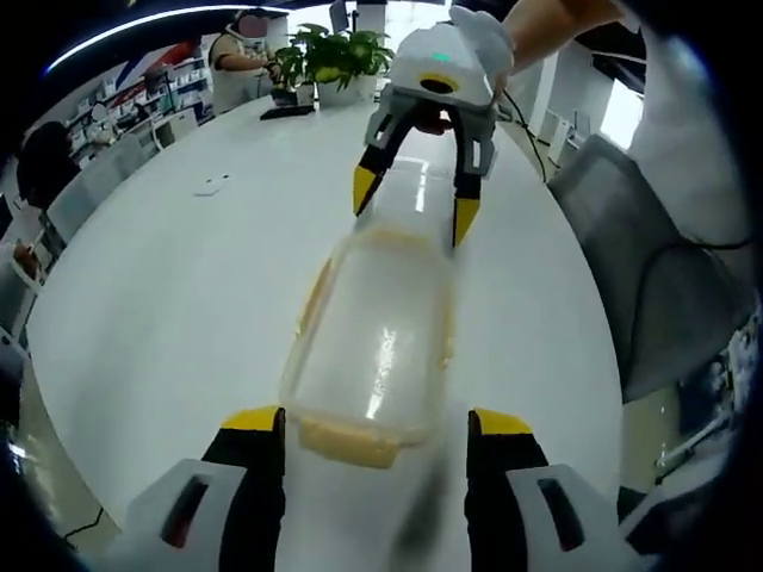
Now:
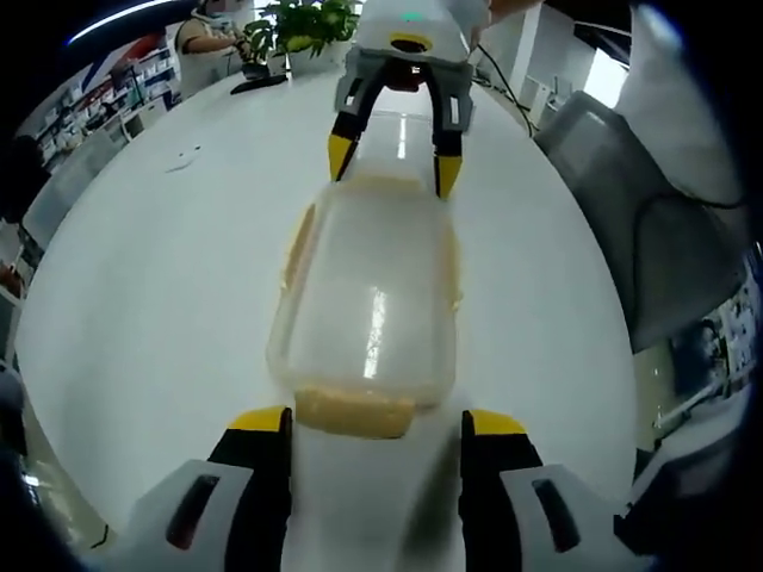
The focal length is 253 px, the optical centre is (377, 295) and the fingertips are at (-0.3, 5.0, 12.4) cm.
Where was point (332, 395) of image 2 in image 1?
[330, 429]
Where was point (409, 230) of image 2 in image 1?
[416, 287]
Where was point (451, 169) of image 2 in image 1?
[468, 213]
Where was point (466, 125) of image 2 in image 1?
[486, 170]
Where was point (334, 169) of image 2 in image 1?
[356, 204]
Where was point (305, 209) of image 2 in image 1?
[322, 265]
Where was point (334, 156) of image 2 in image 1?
[357, 191]
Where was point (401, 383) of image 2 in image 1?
[391, 424]
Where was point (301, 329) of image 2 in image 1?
[309, 370]
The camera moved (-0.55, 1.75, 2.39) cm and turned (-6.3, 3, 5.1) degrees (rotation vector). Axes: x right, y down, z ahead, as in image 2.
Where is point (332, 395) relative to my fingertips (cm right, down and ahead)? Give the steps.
Same point in image 1: (330, 429)
Lens distortion: too large to triangulate
Depth ≈ 11.7 cm
Right of the camera ≈ -2.2 cm
Down from the camera ≈ 4.9 cm
Offset = (right, down, depth) − fingertips = (-2.2, 4.9, 11.7) − (-0.3, 5.0, 12.4) = (-1.9, -0.1, -0.7) cm
Between the fingers? yes
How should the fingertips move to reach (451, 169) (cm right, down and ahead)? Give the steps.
Same point in image 1: (468, 213)
Lens distortion: too large to triangulate
Depth ≈ 17.9 cm
Right of the camera ≈ 6.0 cm
Down from the camera ≈ -10.2 cm
Offset = (right, down, depth) − fingertips = (6.0, -10.2, 17.9) − (-0.3, 5.0, 12.4) = (6.3, -15.2, 5.5) cm
Between the fingers? no
